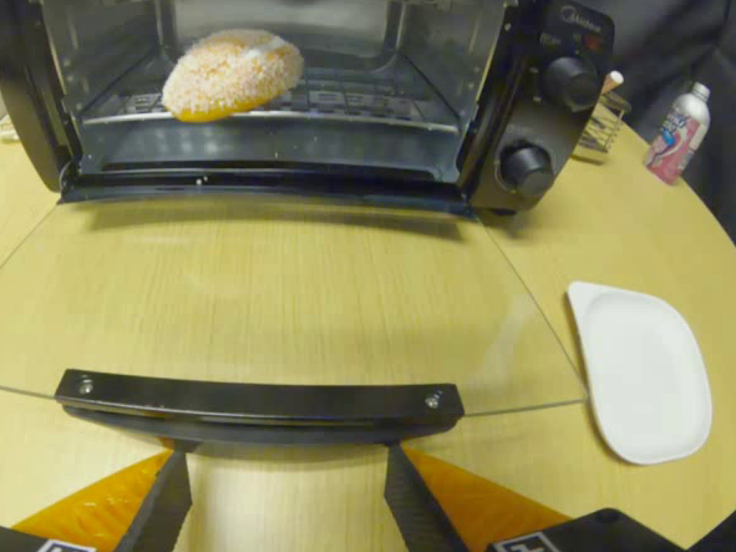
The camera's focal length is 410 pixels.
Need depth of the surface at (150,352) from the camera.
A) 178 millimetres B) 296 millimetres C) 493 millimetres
A
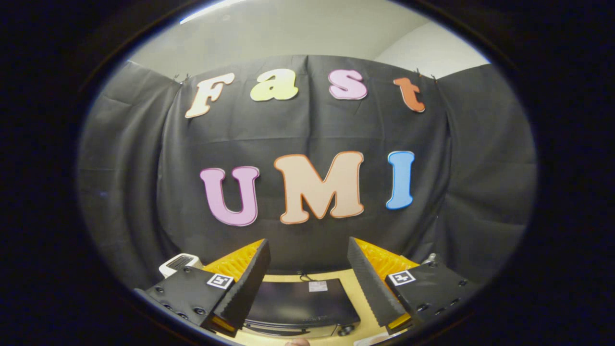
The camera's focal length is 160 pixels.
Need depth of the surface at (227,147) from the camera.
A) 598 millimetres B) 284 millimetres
A
